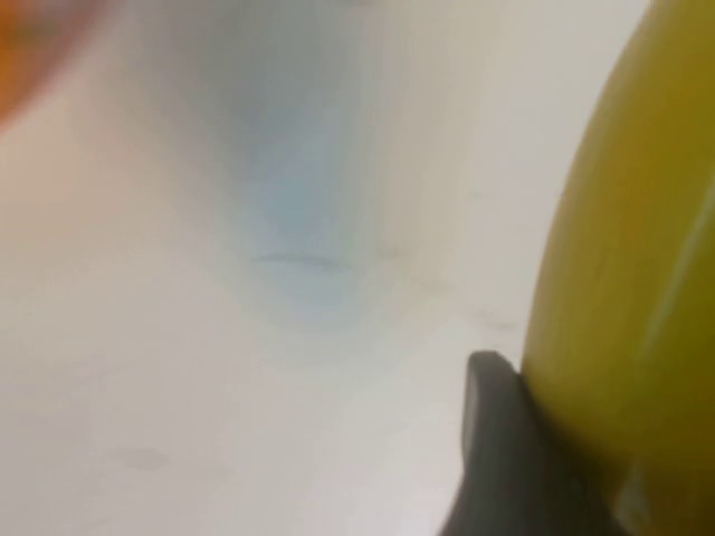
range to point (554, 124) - 20 cm
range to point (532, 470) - 8 cm
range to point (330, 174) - 19 cm
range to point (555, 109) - 20 cm
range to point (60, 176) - 18 cm
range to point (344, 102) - 18 cm
